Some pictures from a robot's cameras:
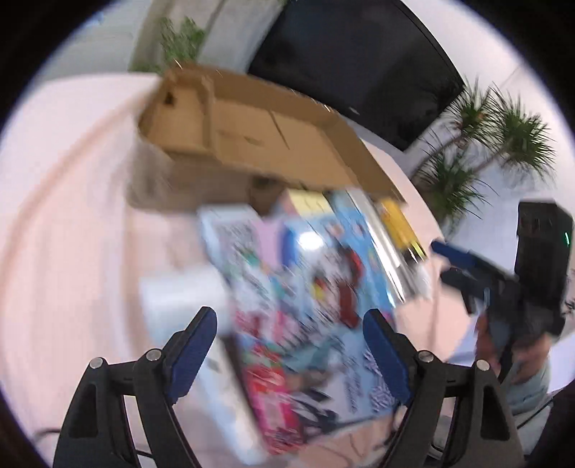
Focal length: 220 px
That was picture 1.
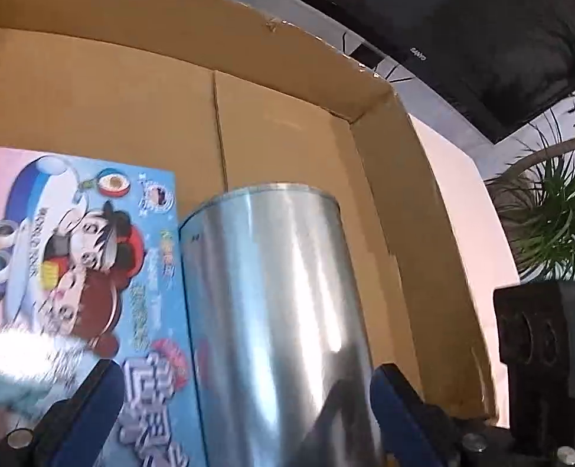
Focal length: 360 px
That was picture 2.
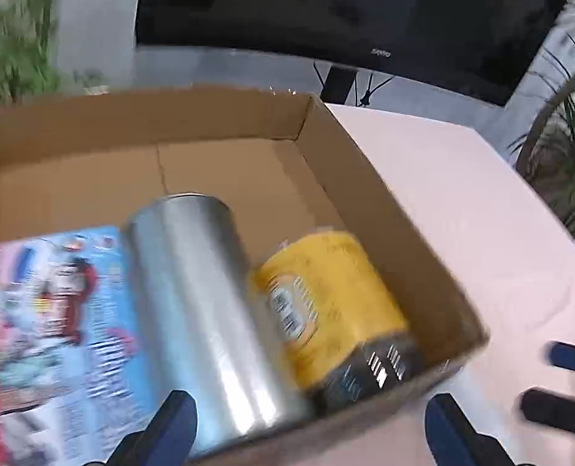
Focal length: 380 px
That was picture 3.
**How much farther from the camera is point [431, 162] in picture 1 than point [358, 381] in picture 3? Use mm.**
964

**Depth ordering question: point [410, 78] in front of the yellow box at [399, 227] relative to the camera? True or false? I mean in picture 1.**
False

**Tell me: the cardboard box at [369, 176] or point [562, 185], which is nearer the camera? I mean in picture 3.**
cardboard box at [369, 176]

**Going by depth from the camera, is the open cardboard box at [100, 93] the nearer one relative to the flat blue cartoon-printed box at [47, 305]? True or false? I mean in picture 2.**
False

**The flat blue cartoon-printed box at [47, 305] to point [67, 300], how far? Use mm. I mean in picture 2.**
8

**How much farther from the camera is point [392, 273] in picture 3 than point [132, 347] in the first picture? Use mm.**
218

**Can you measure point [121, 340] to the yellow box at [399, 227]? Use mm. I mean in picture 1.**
330

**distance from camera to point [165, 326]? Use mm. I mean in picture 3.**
198

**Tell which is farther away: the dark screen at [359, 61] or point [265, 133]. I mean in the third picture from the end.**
dark screen at [359, 61]

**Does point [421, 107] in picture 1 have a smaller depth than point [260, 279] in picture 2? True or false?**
False

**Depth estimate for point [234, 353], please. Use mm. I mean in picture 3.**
186

